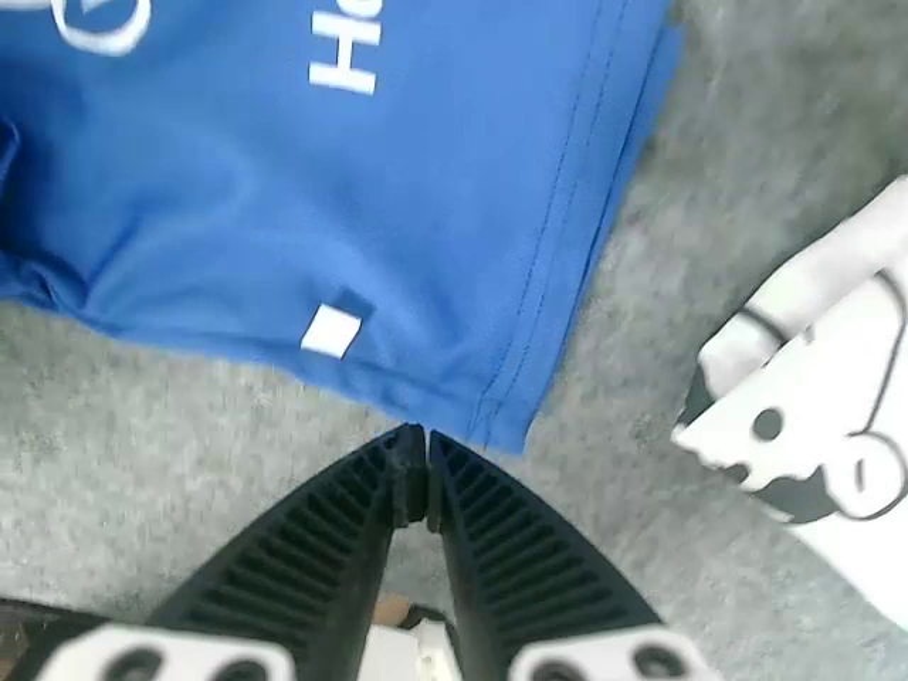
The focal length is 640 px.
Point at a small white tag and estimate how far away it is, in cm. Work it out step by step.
Position in the image: (332, 329)
Edges: (321, 352), (342, 310)
Apparent size = sqrt((342 - 321)**2 + (352 - 310)**2) = 47 px
Actual size ~ 1.6 cm
Depth = focal length * actual size / apparent size = 640 * 1.6 / 47 = 21.8 cm
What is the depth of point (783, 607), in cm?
27.2
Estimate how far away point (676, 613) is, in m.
0.273
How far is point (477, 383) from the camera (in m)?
0.222
